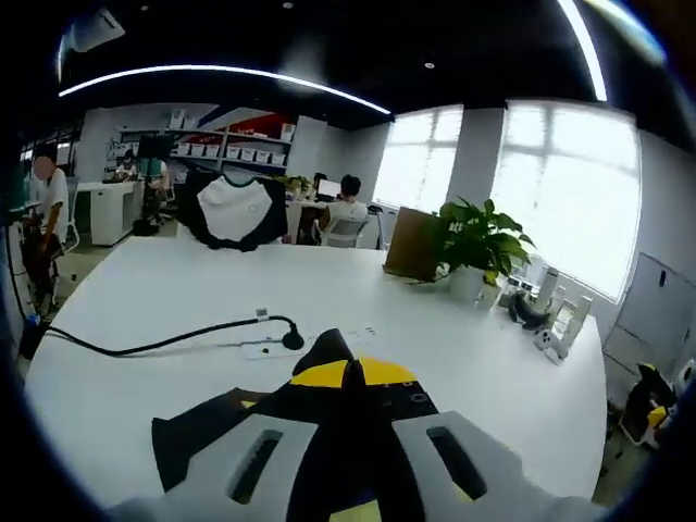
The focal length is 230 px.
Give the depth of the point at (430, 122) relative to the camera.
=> Approximately 120.1 in
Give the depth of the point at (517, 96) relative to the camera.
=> Approximately 65.6 in
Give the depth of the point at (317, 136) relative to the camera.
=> Approximately 181.2 in
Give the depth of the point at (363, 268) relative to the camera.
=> Approximately 33.7 in
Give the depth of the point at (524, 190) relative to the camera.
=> Approximately 73.3 in
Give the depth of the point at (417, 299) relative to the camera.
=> Approximately 26.8 in
